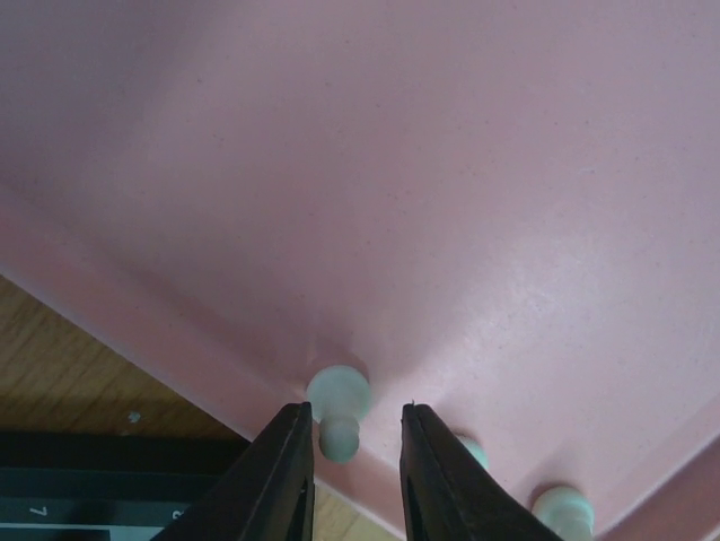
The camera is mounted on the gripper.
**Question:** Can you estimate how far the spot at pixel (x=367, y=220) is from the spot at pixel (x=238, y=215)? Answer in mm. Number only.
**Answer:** 29

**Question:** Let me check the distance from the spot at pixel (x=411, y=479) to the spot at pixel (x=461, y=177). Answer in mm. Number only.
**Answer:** 64

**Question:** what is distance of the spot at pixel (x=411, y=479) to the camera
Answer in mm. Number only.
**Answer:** 86

